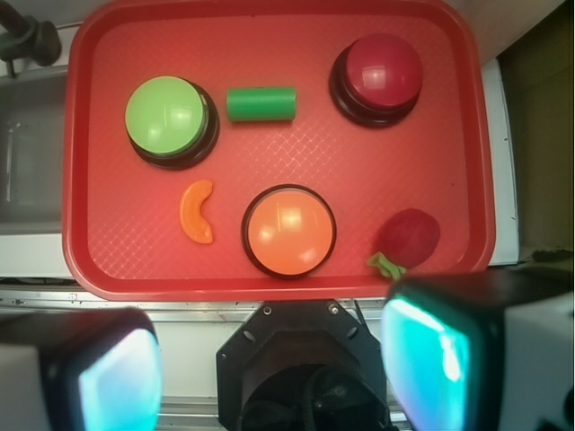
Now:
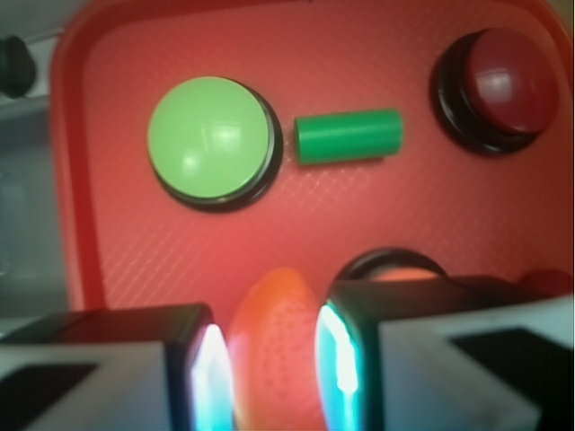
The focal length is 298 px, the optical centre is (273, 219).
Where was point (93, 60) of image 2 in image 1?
[102, 45]
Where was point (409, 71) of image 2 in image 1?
[315, 66]
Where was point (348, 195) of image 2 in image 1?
[264, 146]
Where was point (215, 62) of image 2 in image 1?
[183, 52]
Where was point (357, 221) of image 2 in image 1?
[269, 164]
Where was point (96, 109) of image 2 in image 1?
[100, 78]
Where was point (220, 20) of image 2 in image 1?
[190, 24]
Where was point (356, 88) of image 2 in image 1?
[277, 75]
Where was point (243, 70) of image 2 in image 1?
[202, 59]
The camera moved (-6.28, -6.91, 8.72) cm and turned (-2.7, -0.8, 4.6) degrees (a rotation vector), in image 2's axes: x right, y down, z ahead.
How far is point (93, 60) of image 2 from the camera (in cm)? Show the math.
In image 1: (102, 45)
Lens distortion: too large to triangulate
Depth ≈ 21.0 cm
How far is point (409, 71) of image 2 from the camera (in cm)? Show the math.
In image 1: (315, 66)
Lens distortion: too large to triangulate
Depth ≈ 20.5 cm
